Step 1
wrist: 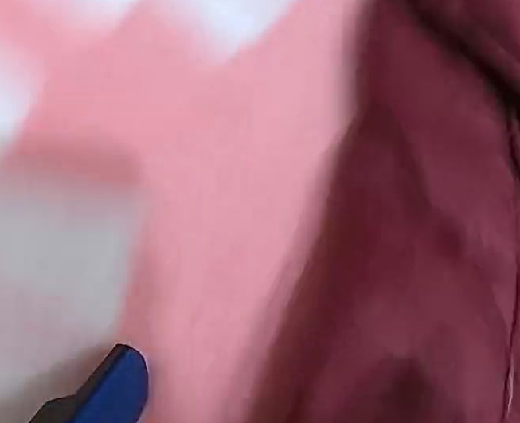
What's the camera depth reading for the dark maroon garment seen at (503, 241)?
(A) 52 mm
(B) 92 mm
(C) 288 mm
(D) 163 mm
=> D
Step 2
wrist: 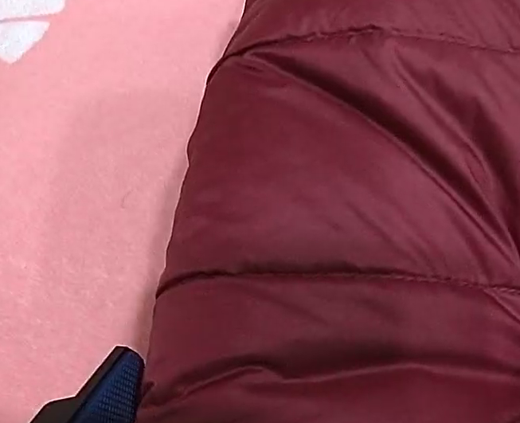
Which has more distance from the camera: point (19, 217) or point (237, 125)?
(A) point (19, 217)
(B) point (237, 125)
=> A
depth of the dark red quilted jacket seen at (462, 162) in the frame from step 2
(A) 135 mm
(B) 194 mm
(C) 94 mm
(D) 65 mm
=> C
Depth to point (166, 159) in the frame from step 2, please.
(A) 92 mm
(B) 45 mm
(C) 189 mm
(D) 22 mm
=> C
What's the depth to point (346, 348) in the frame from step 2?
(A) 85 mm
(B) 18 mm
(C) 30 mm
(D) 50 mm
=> A
